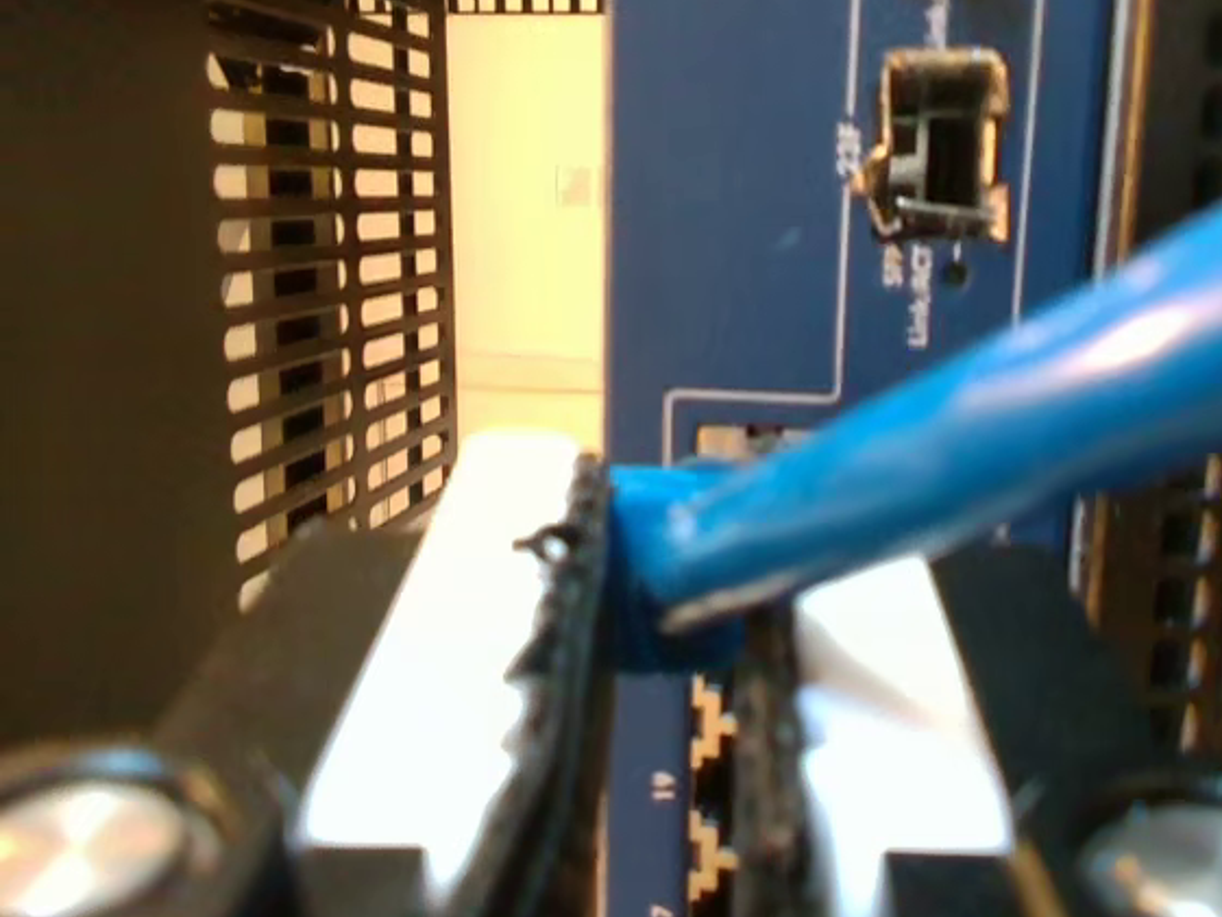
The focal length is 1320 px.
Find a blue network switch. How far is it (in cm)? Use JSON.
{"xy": [763, 308], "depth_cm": 12.0}
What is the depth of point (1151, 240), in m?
0.10
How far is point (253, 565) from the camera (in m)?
0.37
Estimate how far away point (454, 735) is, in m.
0.07
